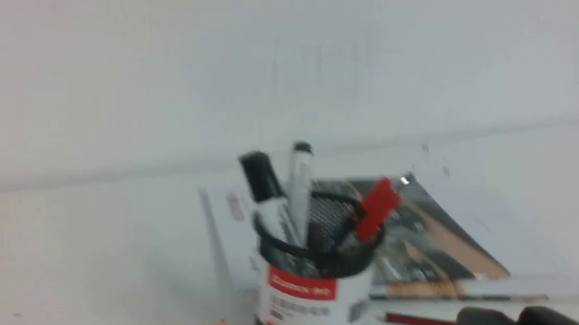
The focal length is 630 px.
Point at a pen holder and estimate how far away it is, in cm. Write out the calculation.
Pixel: (313, 288)
Edge pixels: (260, 283), (370, 283)
Apparent span = 370 - 260 = 110 px
Physical span ~ 7.8 cm
Depth = focal length * physical span / apparent span = 630 * 7.8 / 110 = 44.7 cm
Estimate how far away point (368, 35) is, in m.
0.72
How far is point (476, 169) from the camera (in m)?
0.80
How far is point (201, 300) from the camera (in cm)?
54.6
